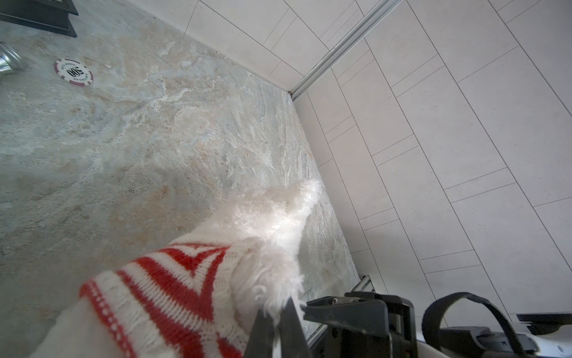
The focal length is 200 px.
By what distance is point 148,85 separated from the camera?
0.374 meters

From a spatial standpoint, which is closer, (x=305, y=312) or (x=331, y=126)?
(x=305, y=312)

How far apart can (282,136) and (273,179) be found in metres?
0.183

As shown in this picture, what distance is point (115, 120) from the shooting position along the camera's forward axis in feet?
1.014

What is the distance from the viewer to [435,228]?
1.896ft

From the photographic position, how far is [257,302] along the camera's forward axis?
8.3 cm

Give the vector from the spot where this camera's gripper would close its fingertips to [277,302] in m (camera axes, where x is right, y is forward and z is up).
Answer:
(0.002, -0.014, 0.009)

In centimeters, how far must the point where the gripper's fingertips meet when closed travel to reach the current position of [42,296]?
25.8

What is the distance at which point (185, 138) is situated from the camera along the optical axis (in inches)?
15.14

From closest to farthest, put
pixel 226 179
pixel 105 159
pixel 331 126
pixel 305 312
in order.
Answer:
pixel 305 312
pixel 105 159
pixel 226 179
pixel 331 126

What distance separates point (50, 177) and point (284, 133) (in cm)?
54.7

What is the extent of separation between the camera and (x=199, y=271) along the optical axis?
4.32 inches

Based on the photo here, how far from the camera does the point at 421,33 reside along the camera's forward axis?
1.911 ft

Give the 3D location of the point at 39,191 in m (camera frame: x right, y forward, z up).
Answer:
(-0.266, 0.224, 0.000)

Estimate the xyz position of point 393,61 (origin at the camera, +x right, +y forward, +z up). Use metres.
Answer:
(0.373, 0.631, 0.384)

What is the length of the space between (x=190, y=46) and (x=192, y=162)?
31.4 centimetres

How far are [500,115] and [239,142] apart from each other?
64.5 centimetres

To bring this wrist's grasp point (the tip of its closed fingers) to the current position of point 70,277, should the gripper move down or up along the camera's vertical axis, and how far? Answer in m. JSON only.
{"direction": "down", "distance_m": 0.036}

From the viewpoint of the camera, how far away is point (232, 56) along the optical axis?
0.629m

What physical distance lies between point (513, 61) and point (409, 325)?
68.1cm

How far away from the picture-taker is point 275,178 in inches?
21.17

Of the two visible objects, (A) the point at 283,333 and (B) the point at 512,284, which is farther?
(B) the point at 512,284

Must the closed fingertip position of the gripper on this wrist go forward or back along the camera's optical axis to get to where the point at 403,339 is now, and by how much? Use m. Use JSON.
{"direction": "forward", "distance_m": 0.051}

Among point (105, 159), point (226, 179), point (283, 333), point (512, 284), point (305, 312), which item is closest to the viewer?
point (283, 333)

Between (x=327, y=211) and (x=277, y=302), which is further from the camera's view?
(x=327, y=211)

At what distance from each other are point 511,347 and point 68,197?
0.501 meters

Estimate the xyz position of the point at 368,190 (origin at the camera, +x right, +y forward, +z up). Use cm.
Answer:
(32.3, 69.3, -0.1)
